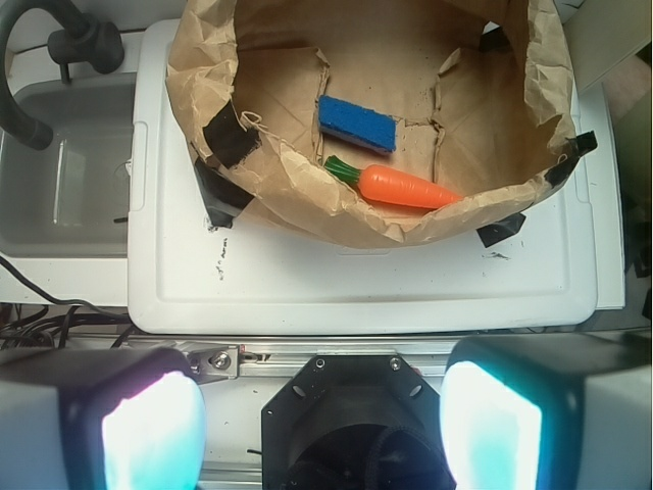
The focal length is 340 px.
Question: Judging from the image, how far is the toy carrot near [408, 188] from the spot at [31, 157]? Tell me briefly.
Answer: They're about 0.40 metres apart.

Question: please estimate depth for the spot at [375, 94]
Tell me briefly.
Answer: About 0.30 metres from the camera.

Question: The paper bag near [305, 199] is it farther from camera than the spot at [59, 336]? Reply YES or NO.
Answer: NO

